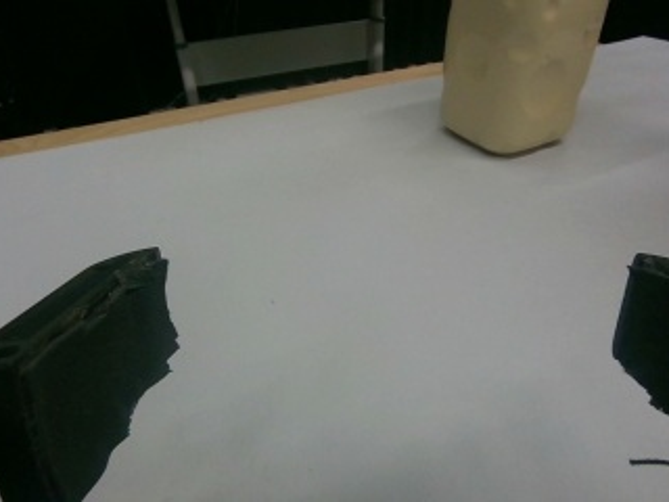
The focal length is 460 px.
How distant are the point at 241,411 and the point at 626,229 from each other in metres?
0.235

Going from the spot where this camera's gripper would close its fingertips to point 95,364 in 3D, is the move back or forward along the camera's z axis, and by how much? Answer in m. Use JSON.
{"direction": "back", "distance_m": 0.046}

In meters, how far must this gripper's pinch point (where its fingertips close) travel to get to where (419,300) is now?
0.111

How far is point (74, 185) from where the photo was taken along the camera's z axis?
32.5 centimetres

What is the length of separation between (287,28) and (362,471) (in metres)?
1.802

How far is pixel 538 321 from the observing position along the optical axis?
0.206 metres

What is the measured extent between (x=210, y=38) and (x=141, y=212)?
5.168ft

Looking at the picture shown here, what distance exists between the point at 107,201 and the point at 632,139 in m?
0.395

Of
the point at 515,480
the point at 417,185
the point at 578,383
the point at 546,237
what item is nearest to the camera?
the point at 515,480

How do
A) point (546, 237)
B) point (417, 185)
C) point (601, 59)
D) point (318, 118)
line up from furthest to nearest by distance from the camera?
point (601, 59) → point (318, 118) → point (417, 185) → point (546, 237)

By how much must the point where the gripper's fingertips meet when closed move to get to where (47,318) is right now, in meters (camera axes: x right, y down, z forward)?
(-0.053, 0.002, -0.049)

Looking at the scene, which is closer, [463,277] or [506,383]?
[506,383]

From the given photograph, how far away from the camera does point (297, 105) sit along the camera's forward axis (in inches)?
17.03

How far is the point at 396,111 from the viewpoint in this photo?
0.411m

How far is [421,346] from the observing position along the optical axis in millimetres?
197

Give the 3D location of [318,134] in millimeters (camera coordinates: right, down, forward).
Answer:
(-13, -96, 378)

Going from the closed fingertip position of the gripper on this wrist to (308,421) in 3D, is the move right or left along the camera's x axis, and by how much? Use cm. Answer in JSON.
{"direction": "left", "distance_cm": 2.3}

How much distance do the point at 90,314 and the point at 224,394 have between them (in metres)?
0.125

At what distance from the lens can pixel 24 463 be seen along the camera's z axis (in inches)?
2.26

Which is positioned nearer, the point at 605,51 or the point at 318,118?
the point at 318,118

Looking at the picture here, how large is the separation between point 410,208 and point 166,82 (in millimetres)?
1611

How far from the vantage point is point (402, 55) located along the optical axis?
2.032m

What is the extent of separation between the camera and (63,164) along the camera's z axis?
35.1cm

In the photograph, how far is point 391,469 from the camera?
15.5cm

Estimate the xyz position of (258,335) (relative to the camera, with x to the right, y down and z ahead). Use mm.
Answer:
(-34, 38, 207)

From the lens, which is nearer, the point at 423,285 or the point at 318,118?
the point at 423,285

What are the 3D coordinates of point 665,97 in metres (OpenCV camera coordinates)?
(0.315, -0.146, 0.418)
